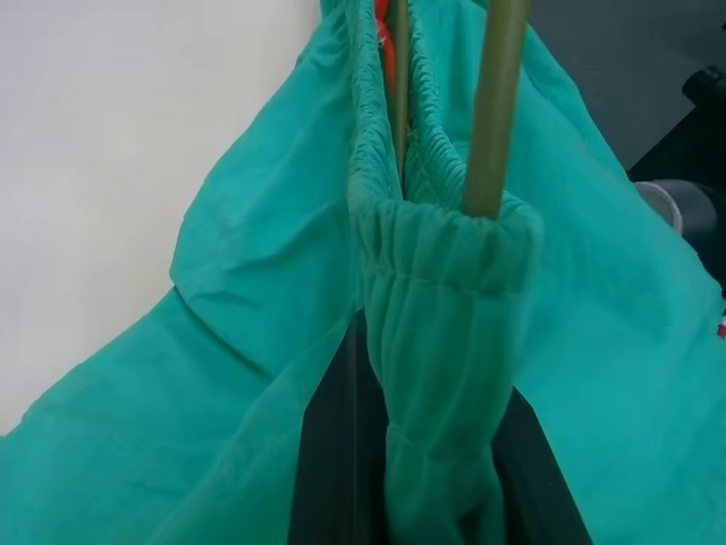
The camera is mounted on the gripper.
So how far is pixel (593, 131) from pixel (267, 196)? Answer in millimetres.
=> 124
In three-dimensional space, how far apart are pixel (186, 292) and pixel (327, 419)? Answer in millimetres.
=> 96
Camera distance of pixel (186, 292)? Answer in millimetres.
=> 144
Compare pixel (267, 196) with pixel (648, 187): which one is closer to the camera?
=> pixel (267, 196)
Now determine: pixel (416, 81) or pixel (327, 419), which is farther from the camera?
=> pixel (416, 81)
